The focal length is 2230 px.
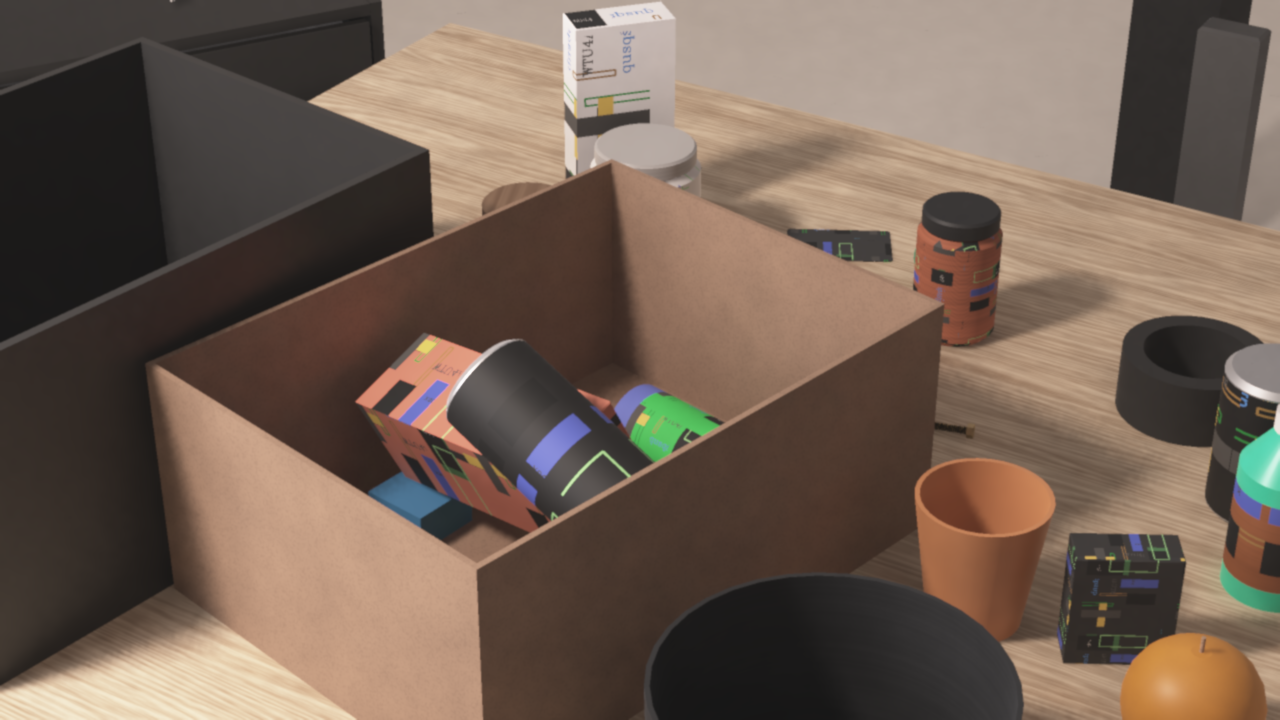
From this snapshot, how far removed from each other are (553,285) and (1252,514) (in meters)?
0.511

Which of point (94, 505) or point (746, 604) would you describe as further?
point (94, 505)

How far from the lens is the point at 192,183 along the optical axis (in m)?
1.682

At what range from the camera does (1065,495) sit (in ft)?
5.032

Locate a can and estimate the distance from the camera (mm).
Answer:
(540, 429), 1270 mm

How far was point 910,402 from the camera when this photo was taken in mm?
1432

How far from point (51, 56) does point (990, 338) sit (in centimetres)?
108.7

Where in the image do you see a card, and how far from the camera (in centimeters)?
(848,243), 184.9 centimeters

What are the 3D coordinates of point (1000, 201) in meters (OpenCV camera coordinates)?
(0.310, -0.136, 1.917)

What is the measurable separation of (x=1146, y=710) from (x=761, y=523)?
253 millimetres

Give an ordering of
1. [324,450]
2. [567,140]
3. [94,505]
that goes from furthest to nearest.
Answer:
1. [567,140]
2. [324,450]
3. [94,505]

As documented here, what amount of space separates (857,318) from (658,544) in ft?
0.874

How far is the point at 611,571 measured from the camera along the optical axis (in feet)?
4.139

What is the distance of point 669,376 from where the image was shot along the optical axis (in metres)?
1.636

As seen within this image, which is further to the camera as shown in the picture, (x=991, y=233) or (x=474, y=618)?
(x=991, y=233)

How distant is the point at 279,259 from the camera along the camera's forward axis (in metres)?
1.419

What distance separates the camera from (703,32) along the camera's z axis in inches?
154.17

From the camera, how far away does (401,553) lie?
122.1 centimetres

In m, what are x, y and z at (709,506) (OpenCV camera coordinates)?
(0.041, 0.086, 1.309)
